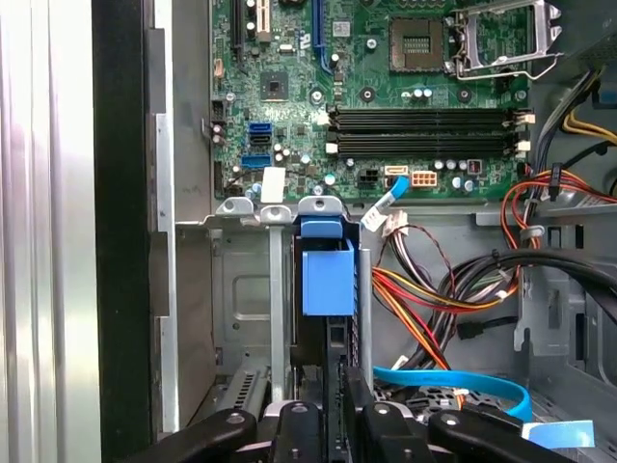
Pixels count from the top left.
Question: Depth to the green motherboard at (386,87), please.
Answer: 0.291m

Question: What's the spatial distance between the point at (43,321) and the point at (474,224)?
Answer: 0.360m

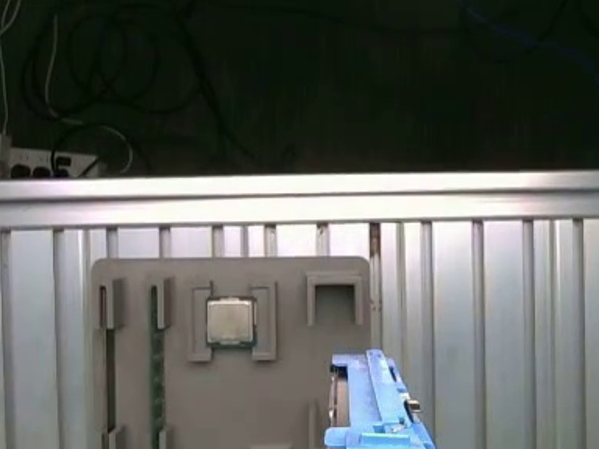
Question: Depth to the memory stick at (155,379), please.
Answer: 0.448m

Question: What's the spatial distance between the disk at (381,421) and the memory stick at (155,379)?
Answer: 0.327m

